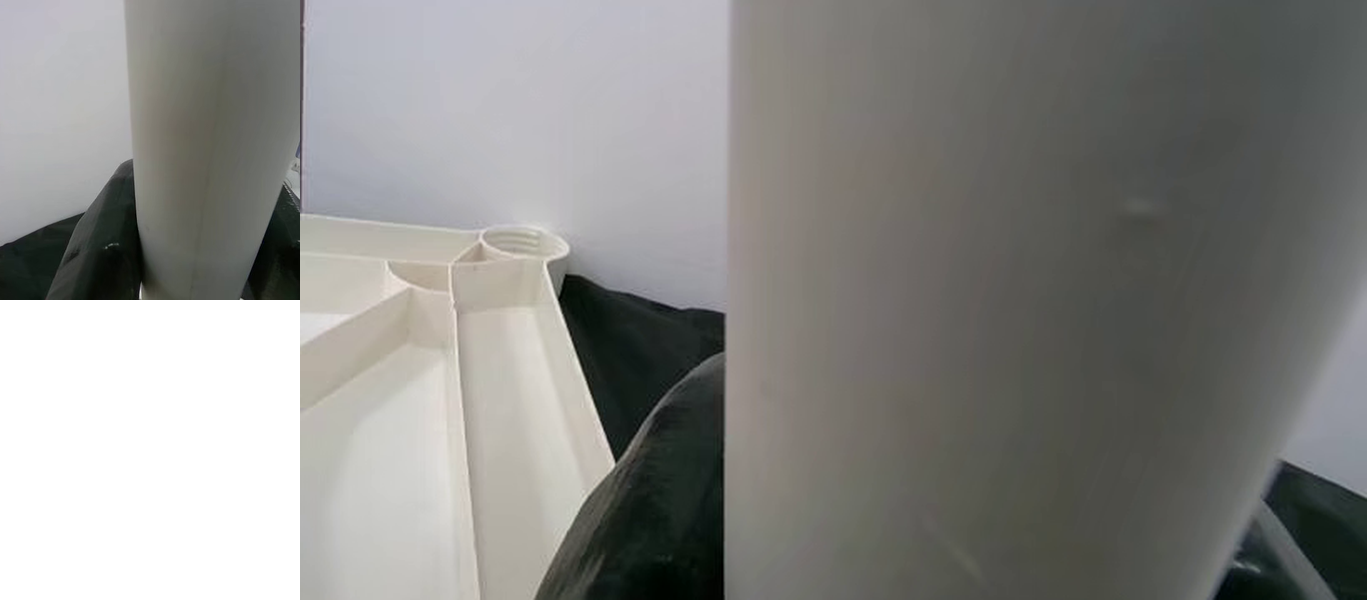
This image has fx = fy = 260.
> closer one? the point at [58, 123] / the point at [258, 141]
The point at [258, 141]
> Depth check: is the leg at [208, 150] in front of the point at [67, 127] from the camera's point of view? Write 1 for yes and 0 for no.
1
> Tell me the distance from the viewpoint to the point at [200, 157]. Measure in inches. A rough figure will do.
2 inches
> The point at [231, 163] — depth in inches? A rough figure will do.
2 inches
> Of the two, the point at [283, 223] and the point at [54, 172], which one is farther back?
The point at [54, 172]
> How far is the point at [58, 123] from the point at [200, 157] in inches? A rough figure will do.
19 inches
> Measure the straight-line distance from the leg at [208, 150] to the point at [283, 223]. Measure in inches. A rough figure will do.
1 inch
